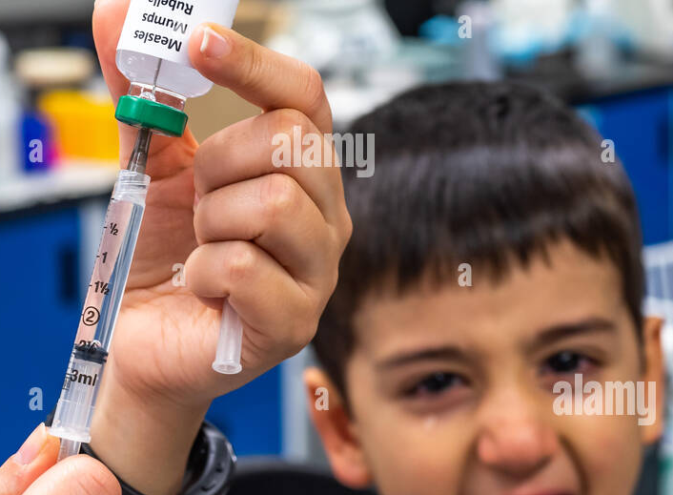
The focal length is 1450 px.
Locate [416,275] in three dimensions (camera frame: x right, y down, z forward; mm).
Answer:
(50, 17, 915)

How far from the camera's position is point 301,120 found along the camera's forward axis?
1.72 feet

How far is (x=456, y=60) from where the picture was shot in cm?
280

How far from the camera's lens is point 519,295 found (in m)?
0.88

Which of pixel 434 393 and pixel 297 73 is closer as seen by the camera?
pixel 297 73

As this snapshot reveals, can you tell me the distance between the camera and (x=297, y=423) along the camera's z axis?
2323mm

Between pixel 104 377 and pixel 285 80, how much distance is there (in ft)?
0.51

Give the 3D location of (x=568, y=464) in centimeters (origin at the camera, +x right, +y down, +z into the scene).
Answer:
(14, 13, 86)

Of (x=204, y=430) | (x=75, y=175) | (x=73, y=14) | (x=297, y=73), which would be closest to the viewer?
(x=297, y=73)

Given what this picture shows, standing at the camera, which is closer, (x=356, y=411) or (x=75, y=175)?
(x=356, y=411)

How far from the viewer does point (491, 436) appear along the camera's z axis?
2.72 feet

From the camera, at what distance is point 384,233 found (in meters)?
0.92

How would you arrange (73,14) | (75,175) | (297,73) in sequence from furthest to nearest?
(73,14) → (75,175) → (297,73)

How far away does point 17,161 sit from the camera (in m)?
2.28

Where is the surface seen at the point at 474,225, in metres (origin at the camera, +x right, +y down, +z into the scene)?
(0.09, -0.01, 0.91)

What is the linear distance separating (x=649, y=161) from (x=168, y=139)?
271cm

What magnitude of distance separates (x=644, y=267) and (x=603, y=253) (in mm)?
166

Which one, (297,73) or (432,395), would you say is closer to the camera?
(297,73)

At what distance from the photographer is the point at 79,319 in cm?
57

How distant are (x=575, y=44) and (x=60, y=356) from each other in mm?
2838

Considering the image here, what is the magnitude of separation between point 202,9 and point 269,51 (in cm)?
3

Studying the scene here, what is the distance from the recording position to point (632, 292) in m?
0.92

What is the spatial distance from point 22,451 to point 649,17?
10.1ft
